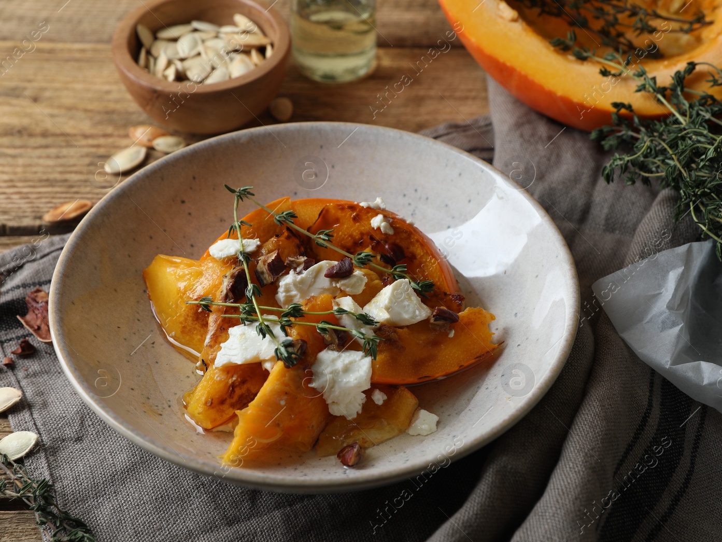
The thyme sprig at (356, 259) lies at a distance from the roasted pumpkin wedge at (285, 400) of about 7 centimeters.
The camera's distance to pixel (410, 112) comes out to 59 centimeters.
The roasted pumpkin wedge at (285, 400) sits 37 centimeters from the camera.
Looking at pixel (125, 143) and pixel (270, 462), the one further back is pixel (125, 143).
In this image, the depth of the thyme sprig at (356, 259) is roughly 41 centimeters.
